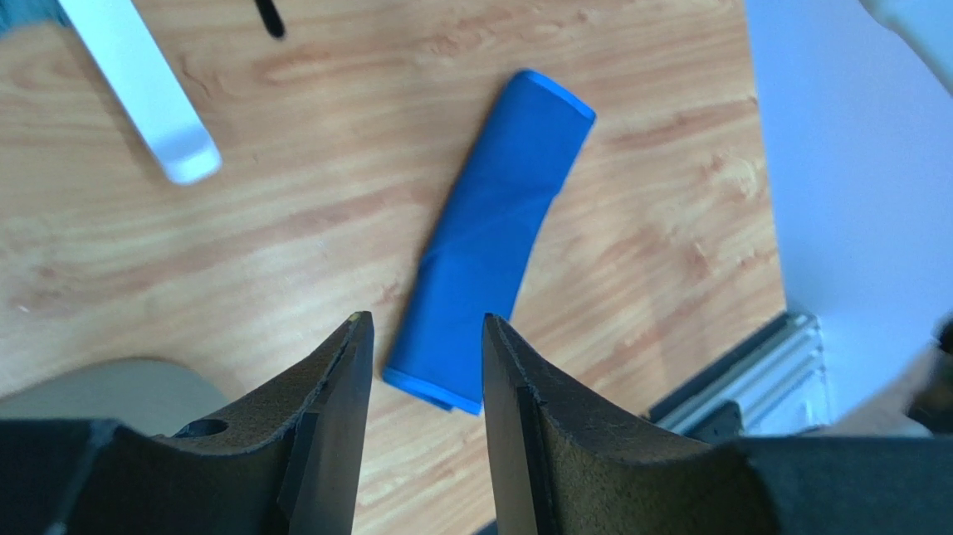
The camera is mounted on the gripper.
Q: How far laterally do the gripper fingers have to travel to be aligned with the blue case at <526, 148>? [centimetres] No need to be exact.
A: right: 7
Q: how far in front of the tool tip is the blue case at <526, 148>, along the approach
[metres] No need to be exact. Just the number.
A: 0.24
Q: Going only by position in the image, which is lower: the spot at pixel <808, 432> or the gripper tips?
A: the spot at pixel <808, 432>
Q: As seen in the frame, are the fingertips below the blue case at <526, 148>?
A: yes
